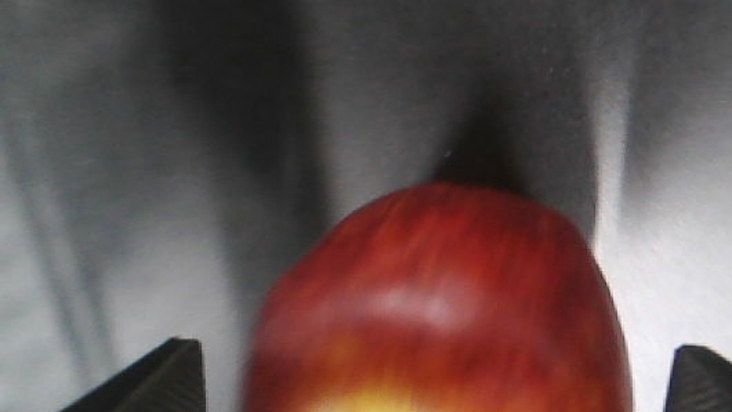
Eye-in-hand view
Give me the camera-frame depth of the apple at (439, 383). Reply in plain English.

The z-distance from the camera to the apple at (439, 383) is 9.9 cm.

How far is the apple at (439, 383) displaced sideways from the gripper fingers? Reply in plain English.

The left/right displacement of the apple at (439, 383) relative to the tool tip is 0.2 cm to the left.

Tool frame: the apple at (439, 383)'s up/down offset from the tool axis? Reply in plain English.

Measured in the wrist cam image, the apple at (439, 383)'s vertical distance from the end effector's aim line is 1.3 cm up.

